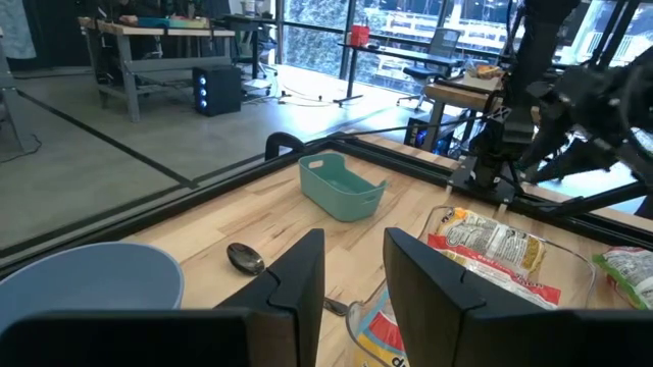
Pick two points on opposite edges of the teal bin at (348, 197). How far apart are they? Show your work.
Actual span ~ 15.4 cm
Opposite edges: (299, 164), (375, 208)
Span in the image = sqrt((375 - 299)**2 + (208 - 164)**2) = 88 px
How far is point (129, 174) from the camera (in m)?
2.36
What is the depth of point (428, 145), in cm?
208.0
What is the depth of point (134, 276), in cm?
33.0
